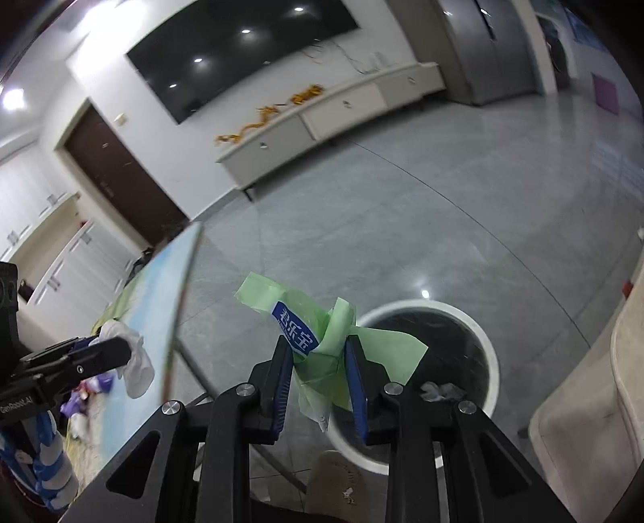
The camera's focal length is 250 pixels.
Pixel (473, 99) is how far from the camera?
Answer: 119.2 centimetres.
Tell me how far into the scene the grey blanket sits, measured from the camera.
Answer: Not in frame.
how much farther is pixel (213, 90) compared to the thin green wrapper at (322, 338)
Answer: 115.3 centimetres.
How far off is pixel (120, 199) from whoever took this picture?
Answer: 213.2 centimetres.
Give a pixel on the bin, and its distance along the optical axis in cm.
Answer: (489, 350), 25.5 centimetres
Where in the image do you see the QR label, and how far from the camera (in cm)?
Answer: Not in the image.
